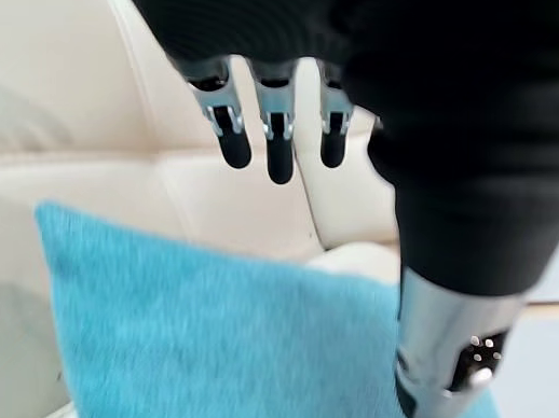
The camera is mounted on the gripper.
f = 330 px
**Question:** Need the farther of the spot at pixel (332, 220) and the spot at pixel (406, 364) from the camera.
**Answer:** the spot at pixel (332, 220)

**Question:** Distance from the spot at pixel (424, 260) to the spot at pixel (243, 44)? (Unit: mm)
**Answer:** 58 millimeters

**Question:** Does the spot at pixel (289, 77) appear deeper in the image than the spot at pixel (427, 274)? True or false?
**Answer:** true

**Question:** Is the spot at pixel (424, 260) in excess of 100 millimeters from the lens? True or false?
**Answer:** false

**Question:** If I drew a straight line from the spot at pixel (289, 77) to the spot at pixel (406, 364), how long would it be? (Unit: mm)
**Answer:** 110 millimeters

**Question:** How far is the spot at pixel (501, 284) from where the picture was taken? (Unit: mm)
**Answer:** 53 millimeters

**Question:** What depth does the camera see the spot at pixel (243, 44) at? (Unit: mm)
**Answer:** 73 millimeters

